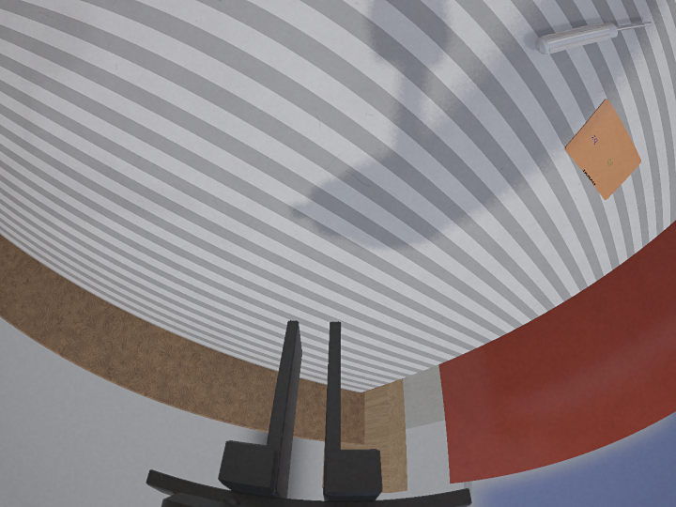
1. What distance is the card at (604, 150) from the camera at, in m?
0.148 metres.
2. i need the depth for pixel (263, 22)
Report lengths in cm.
11.6 centimetres.
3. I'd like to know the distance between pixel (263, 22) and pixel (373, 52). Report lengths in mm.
60 millimetres.
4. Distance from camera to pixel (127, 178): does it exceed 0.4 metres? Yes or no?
No.
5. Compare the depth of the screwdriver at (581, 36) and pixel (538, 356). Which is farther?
Pixel (538, 356).
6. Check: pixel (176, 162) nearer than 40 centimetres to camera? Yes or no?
Yes.
